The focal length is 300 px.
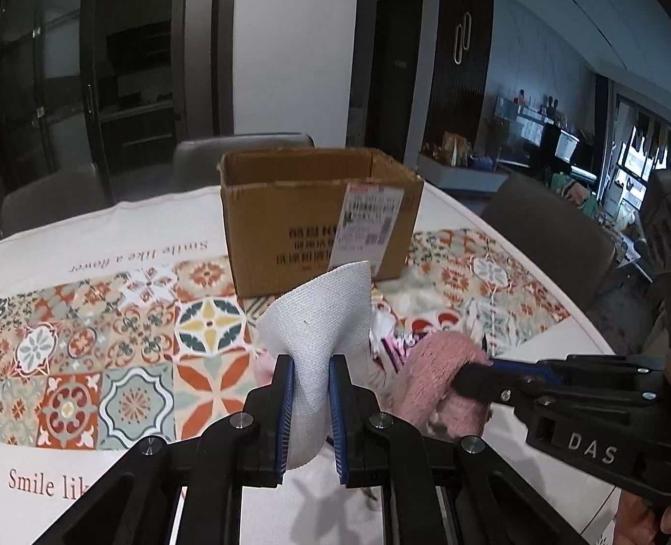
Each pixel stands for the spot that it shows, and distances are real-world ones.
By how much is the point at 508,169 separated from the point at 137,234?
3.251 m

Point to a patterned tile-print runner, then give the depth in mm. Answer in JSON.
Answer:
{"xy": [70, 356], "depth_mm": 251}

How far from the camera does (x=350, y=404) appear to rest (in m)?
0.088

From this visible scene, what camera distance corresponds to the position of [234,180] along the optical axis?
406 mm

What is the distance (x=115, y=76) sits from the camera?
219.8 centimetres

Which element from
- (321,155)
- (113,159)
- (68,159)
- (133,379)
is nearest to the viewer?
(133,379)

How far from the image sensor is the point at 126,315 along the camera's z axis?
319mm

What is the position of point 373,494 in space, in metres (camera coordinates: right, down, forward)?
(0.036, 0.184, 0.199)

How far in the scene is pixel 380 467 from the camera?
6.4 centimetres

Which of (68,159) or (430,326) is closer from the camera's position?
(430,326)

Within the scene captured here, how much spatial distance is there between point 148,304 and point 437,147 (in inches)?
104.45

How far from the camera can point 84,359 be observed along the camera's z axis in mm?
253

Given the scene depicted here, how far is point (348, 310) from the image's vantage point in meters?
0.126

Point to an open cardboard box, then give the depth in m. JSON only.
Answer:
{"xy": [319, 220], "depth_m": 0.329}

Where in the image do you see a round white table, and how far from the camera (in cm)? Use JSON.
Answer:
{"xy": [70, 234], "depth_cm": 46.3}

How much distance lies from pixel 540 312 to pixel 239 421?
0.499 m

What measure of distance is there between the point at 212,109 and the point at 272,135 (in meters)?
0.848

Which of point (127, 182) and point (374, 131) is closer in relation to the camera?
point (127, 182)

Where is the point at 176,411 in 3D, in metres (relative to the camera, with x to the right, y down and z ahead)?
(-0.151, 0.133, 0.236)

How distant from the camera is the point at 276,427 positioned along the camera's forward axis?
0.247 ft

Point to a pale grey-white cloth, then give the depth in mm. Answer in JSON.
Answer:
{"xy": [324, 327], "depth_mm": 114}
